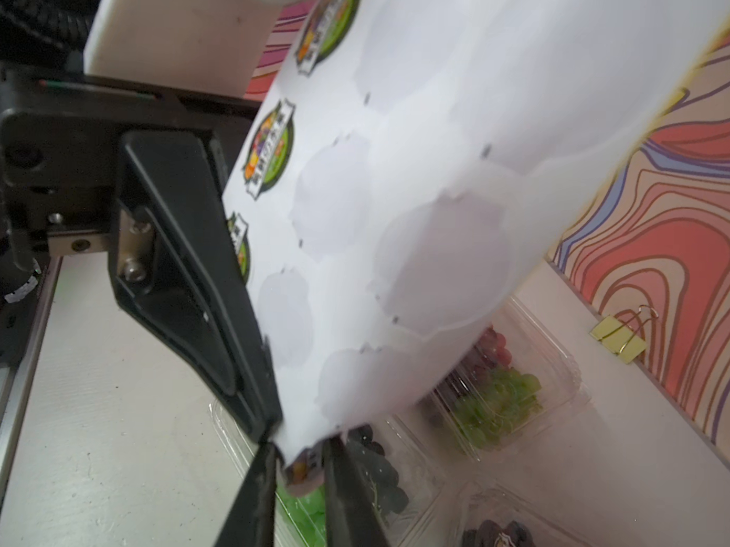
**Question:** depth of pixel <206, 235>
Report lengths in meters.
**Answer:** 0.089

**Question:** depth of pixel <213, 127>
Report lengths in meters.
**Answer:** 0.103

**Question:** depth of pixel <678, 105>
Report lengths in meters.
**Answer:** 0.509

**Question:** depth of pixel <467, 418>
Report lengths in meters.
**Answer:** 0.366

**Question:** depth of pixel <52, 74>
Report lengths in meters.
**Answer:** 0.082

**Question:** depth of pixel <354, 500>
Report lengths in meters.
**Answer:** 0.074

